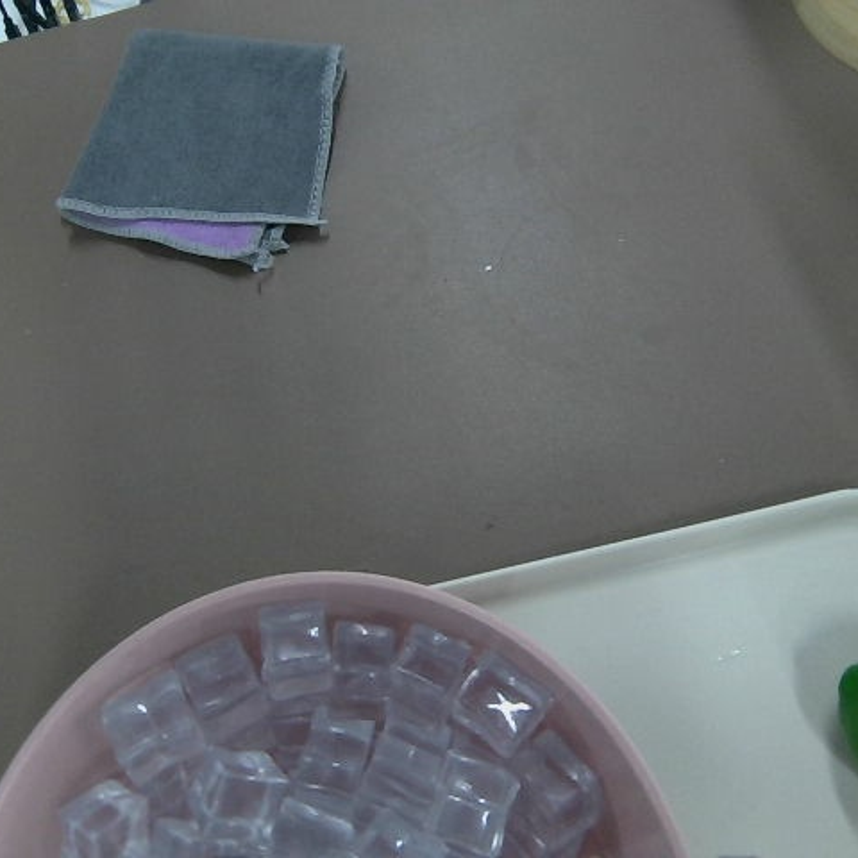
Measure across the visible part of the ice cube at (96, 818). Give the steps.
Physical size ≈ 2.5 cm
Opposite edges: (61, 818), (147, 818)
Size in the image = 147 − 61 = 86 px
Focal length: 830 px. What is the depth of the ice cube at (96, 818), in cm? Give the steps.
Depth = focal length × physical size / size in the image = 830 × 2.5 / 86 = 24.1 cm
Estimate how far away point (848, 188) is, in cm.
37.9
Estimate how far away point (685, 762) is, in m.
0.303
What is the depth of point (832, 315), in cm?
35.8
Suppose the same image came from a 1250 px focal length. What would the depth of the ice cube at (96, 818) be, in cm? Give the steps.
Depth = focal length × physical size / size in the image = 1250 × 2.5 / 86 = 36.3 cm
